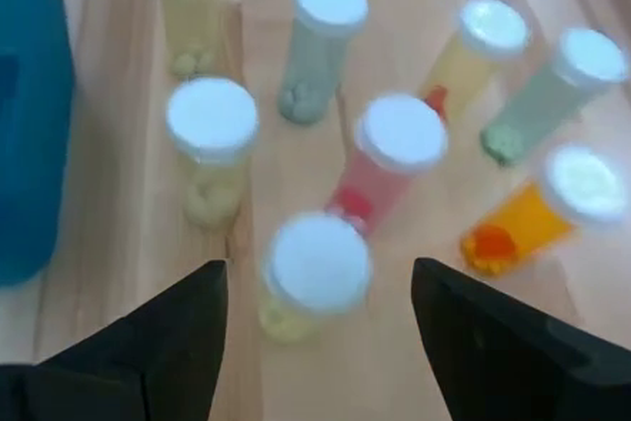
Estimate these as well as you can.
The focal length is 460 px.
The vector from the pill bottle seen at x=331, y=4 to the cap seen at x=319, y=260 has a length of 10 cm.
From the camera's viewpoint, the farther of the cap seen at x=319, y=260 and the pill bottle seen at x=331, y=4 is the pill bottle.
